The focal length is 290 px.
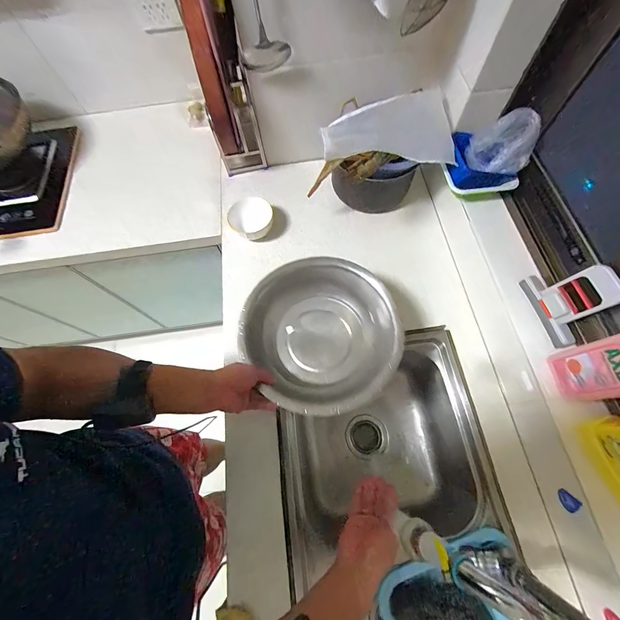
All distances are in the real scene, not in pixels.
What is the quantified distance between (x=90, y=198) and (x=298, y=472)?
149.1 cm

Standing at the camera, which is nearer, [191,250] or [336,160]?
[336,160]

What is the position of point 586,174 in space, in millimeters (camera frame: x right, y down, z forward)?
(541, -265, 568)

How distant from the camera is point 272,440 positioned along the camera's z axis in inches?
23.46

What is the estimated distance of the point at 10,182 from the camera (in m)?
0.814

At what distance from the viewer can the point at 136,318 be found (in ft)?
4.378

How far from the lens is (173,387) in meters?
0.431

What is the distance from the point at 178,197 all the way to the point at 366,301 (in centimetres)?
113.5

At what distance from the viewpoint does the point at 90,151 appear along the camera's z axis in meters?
1.145

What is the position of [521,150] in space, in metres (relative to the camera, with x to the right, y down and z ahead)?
(0.436, -0.328, 0.597)

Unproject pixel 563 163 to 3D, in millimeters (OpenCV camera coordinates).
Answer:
(511, -295, 584)

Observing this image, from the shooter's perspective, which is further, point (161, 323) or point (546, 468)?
point (161, 323)

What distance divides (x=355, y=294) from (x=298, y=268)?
0.138m

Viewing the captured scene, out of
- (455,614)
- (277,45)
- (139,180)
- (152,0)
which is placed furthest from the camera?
(139,180)

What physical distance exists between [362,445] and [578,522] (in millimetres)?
424

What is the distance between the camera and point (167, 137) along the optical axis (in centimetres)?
109.8

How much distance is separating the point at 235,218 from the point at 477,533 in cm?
88.6

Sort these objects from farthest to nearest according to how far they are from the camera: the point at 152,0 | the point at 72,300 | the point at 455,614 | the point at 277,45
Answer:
1. the point at 72,300
2. the point at 152,0
3. the point at 277,45
4. the point at 455,614

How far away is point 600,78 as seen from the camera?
508mm

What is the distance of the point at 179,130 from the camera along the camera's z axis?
102.3cm

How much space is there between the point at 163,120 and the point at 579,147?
120.0 centimetres

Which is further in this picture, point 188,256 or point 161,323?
point 161,323

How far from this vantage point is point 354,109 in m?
0.684
